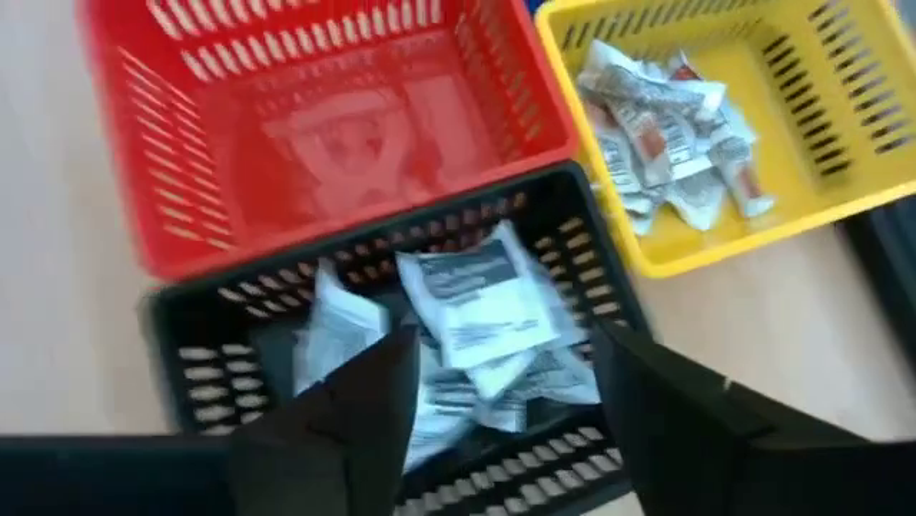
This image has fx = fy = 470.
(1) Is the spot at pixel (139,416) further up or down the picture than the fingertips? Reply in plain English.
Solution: In the picture, the spot at pixel (139,416) appears further down.
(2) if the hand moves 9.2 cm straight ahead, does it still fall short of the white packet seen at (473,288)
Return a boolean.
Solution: false
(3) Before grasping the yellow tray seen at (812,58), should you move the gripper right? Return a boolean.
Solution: true
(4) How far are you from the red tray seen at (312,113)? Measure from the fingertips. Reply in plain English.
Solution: Distance from the fingertips to the red tray seen at (312,113): 16.0 cm.
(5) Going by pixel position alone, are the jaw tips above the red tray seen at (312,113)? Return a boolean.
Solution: False.
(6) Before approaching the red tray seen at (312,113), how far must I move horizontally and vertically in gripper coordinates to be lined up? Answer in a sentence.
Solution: The gripper should go 8.0 cm to the left and 4.4 cm up.
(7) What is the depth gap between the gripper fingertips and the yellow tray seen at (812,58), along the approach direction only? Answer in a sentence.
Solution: The yellow tray seen at (812,58) lies ahead of the gripper tips, along the gripper axis, by 14.5 cm.
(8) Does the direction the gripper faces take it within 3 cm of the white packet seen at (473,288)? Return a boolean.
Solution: true
